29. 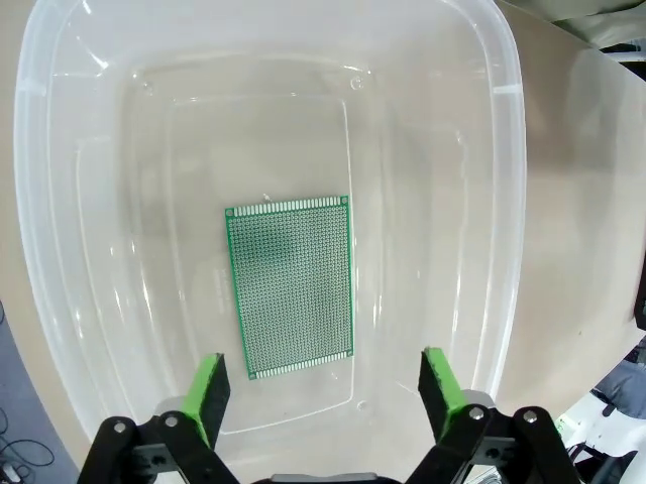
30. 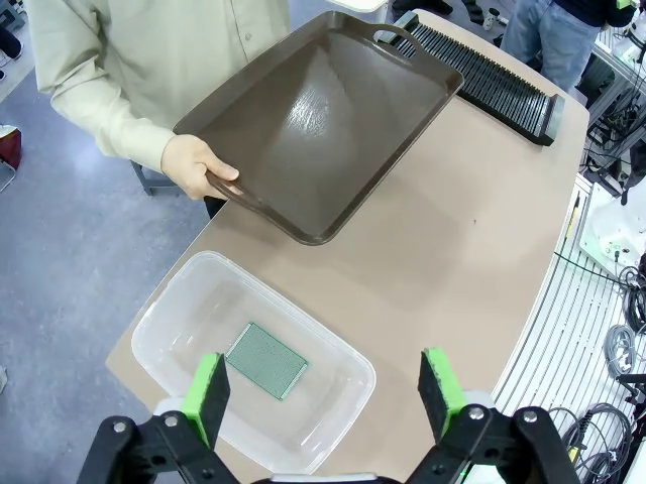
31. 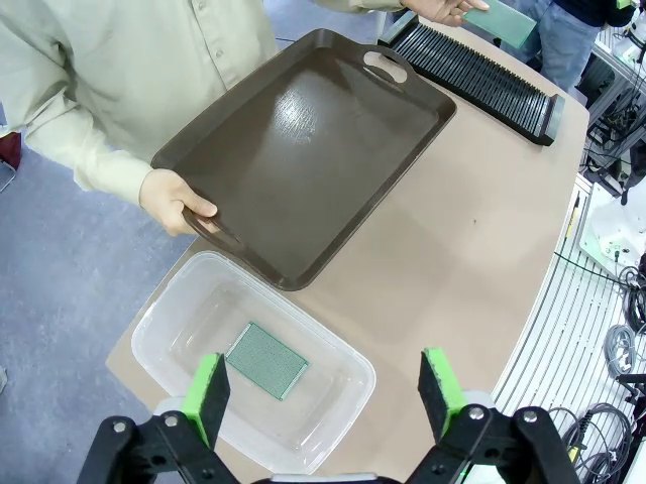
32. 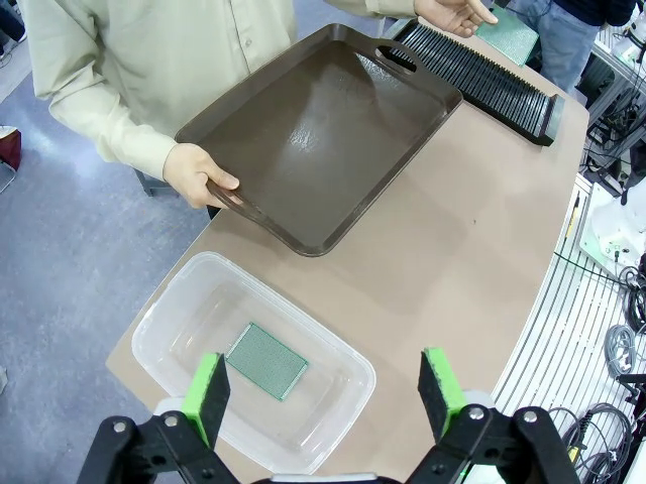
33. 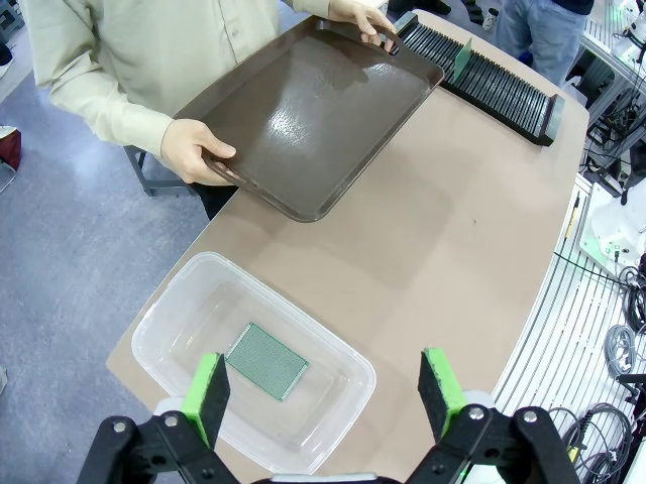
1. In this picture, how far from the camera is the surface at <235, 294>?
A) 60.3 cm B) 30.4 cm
A
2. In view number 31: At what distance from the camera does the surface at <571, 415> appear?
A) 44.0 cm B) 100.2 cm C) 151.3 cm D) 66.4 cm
D
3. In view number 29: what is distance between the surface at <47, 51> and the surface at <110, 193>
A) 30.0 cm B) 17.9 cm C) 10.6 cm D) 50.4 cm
C
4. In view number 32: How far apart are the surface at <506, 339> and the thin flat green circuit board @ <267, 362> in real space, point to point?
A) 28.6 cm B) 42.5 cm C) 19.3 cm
B
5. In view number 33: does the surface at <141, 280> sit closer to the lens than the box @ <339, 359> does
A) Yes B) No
B
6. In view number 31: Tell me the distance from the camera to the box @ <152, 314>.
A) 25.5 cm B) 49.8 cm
B
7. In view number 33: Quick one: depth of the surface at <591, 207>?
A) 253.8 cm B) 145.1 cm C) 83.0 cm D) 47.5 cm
C
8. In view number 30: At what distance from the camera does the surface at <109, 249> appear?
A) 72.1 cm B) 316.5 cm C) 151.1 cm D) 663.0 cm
C
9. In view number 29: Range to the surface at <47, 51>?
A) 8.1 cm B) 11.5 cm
A
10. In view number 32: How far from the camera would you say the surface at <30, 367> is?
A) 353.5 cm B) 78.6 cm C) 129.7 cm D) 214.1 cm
C
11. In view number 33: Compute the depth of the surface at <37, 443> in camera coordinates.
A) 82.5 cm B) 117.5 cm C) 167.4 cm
B
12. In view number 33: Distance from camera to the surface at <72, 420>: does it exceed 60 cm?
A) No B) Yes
B
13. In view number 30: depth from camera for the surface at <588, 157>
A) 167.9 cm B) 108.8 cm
A
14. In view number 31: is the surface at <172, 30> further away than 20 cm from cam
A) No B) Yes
B
